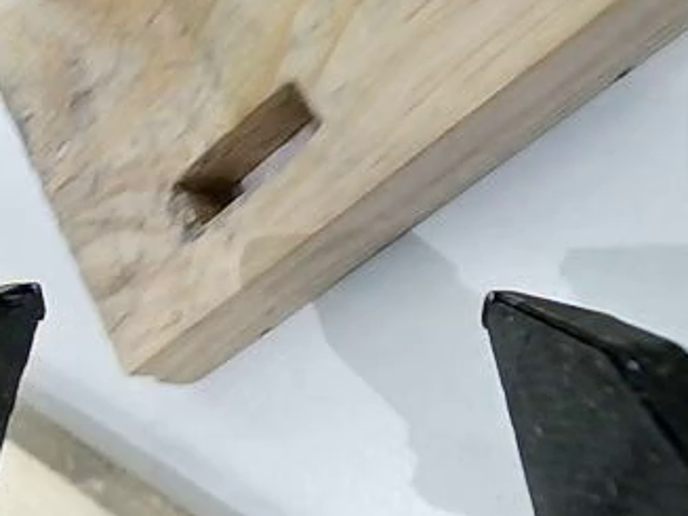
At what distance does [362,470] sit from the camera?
0.139 meters

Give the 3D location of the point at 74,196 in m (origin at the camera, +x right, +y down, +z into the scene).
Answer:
(-0.065, -0.015, 0.147)

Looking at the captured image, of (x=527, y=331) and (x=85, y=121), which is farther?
(x=85, y=121)

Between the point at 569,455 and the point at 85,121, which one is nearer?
the point at 569,455

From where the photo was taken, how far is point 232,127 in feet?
0.439

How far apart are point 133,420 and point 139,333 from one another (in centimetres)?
4.0

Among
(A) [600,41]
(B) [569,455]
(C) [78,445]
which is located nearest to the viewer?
(B) [569,455]

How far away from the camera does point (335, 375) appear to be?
0.145 m

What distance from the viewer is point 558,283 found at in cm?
13.1

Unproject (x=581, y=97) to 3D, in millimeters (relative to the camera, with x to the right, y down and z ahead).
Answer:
(47, -32, 133)

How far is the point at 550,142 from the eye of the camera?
13.7 centimetres

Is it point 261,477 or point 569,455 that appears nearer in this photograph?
point 569,455

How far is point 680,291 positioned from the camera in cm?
12.4

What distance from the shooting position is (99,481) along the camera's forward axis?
14.7cm

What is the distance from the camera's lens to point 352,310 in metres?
0.146

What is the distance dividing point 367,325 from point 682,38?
0.084 metres

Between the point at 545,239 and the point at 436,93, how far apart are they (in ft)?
0.127

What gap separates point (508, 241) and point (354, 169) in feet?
0.123

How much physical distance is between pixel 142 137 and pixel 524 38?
83mm

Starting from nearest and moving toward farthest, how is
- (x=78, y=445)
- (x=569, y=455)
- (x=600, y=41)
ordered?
(x=569, y=455), (x=600, y=41), (x=78, y=445)

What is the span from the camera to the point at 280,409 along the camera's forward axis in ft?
0.485

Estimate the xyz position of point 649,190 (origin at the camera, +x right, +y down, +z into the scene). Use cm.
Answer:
(5.8, -1.3, 12.9)

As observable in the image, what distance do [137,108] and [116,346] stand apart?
0.055 meters
